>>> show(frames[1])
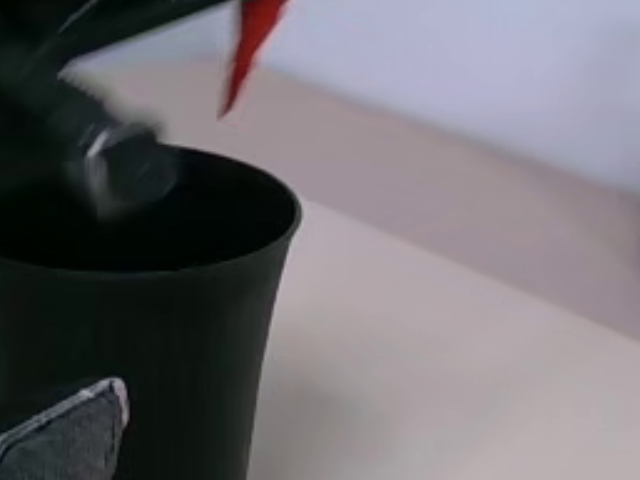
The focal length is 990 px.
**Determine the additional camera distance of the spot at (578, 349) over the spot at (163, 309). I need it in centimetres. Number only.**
24.3

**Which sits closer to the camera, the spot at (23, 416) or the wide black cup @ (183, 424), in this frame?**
spot at (23, 416)

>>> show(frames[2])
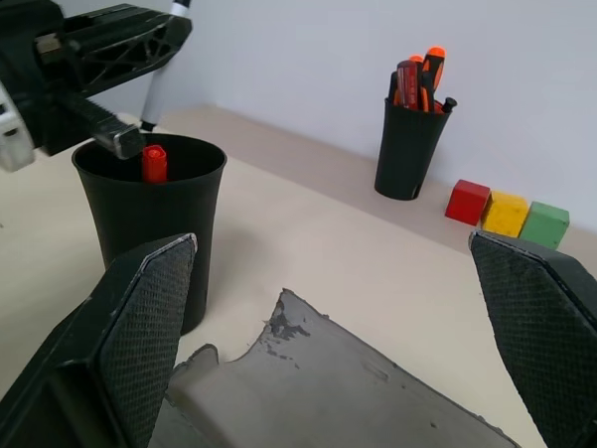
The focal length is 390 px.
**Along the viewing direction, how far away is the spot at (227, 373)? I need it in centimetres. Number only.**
23.0

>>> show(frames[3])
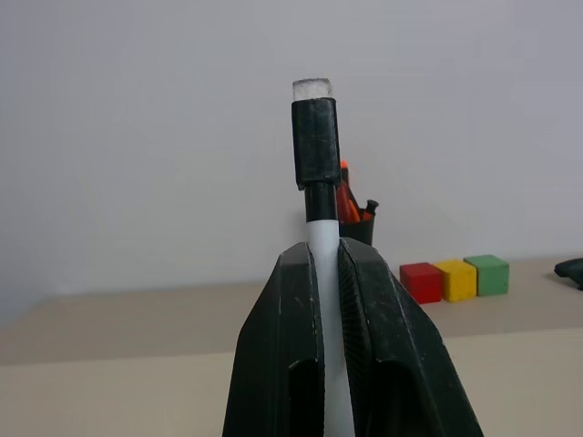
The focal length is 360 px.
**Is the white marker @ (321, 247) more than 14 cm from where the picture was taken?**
Nope.

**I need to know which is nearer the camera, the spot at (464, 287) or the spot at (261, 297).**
spot at (261, 297)

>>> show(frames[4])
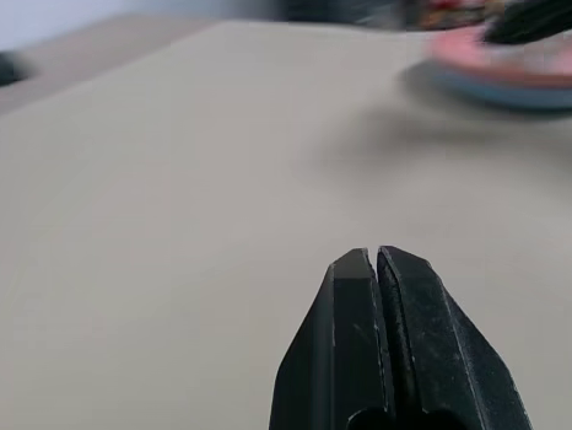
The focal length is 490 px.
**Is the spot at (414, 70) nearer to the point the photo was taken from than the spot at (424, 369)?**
Nope.

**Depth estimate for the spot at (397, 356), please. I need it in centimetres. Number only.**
6.4

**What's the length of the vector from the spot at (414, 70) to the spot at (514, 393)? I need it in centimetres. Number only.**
43.1

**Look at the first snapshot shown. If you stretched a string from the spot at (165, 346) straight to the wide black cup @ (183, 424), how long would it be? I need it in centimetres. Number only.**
2.7

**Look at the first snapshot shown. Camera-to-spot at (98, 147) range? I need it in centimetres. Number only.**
14.3

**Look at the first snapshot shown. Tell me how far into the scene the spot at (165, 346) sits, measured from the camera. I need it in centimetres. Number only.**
19.0

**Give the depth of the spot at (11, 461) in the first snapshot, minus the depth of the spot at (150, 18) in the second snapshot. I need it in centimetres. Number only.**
-10.3

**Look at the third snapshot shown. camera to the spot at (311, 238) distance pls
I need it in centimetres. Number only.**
10.0

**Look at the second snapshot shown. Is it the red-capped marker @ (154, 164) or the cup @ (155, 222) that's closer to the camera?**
red-capped marker

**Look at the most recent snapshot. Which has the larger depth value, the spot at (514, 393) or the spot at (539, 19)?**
spot at (539, 19)

